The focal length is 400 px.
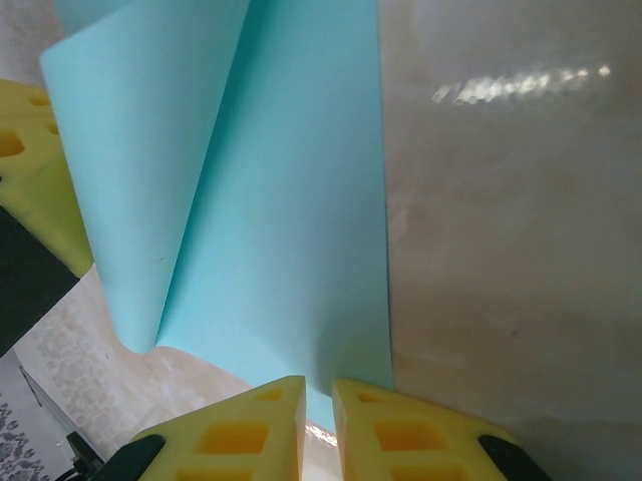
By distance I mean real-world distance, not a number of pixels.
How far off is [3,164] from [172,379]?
0.116 metres

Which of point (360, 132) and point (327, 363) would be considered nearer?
point (360, 132)

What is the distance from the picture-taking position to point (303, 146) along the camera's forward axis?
0.231 feet

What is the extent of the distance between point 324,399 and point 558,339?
0.190ft

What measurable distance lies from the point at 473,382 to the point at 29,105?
0.345 ft

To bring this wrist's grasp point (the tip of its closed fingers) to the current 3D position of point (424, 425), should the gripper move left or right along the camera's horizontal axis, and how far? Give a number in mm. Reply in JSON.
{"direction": "right", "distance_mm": 18}

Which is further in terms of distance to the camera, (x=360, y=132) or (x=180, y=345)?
(x=180, y=345)

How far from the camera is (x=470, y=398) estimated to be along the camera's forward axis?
0.067 metres

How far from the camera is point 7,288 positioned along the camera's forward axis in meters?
0.072

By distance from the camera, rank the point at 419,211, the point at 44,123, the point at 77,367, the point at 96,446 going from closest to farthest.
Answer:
the point at 419,211, the point at 44,123, the point at 77,367, the point at 96,446

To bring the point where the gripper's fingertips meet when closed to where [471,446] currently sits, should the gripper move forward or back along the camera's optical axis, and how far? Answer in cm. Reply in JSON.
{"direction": "back", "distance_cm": 3.3}

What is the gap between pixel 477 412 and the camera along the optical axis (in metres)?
0.068

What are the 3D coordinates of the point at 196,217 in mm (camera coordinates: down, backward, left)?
(-7, -98, 31)

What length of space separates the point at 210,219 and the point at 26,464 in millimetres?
465

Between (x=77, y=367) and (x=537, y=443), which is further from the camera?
(x=77, y=367)

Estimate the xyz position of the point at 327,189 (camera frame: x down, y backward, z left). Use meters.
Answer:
(-0.010, -0.071, -0.001)

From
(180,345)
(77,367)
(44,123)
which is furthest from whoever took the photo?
(77,367)

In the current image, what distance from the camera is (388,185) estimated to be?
0.062 m

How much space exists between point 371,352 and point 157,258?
0.052 metres

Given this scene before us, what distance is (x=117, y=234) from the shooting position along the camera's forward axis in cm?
8.2

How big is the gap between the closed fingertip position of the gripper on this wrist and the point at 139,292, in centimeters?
5.1

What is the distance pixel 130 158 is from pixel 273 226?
0.030 metres

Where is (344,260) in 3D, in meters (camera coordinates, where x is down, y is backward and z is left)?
(0.003, -0.074, -0.004)

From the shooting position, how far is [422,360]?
71mm

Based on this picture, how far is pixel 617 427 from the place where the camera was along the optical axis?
2.10 inches

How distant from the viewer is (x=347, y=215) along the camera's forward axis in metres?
0.070

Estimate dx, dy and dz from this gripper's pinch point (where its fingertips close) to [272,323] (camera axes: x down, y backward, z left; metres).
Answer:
(-0.016, -0.003, 0.013)
